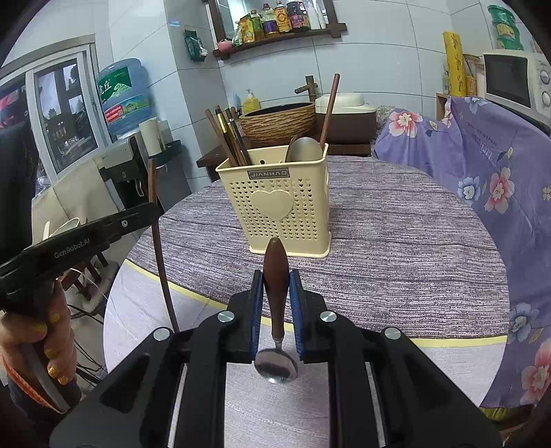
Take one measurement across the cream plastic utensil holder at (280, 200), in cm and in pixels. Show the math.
Actual size ≈ 13.3 cm
Opposite edges: (231, 203), (328, 200)
Size in pixels = √((328 − 231)² + (203 − 200)²) = 97 px
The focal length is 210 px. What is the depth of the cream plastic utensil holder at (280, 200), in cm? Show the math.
Depth = focal length × actual size ÷ size in pixels = 210 × 13.3 ÷ 97 = 28.8 cm
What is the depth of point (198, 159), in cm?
101.5
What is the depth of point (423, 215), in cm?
32.8
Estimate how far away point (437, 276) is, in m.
0.221
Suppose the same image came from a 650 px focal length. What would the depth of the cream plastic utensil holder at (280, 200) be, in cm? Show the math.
Depth = focal length × actual size ÷ size in pixels = 650 × 13.3 ÷ 97 = 89.1 cm
